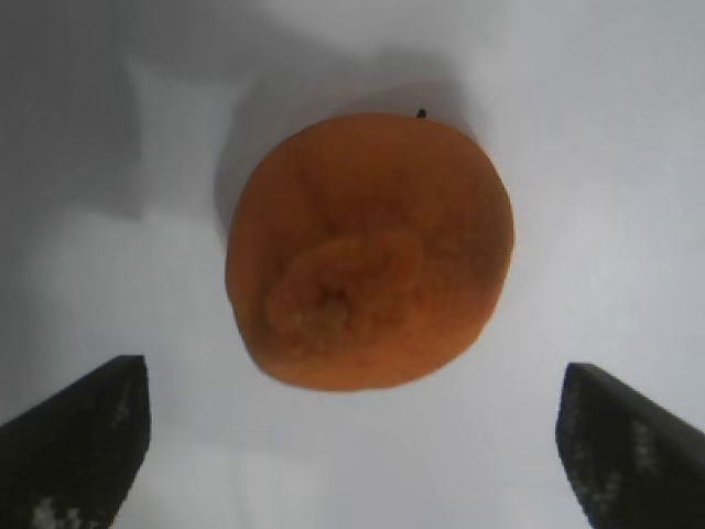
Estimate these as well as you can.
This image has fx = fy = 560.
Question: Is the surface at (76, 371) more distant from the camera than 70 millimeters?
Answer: Yep.

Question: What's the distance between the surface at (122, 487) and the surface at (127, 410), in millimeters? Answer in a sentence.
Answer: The distance separating the surface at (122, 487) and the surface at (127, 410) is roughly 15 millimeters.

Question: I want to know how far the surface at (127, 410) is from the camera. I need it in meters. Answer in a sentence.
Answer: The surface at (127, 410) has a depth from the camera of 0.109 meters.

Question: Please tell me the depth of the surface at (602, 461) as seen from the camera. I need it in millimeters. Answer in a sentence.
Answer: In this image, the depth of the surface at (602, 461) is roughly 105 millimeters.

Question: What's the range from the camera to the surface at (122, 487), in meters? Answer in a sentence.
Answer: Seen from the camera, the surface at (122, 487) lies at a depth of 0.110 meters.

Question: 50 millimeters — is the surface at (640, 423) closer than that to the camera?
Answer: Nope.

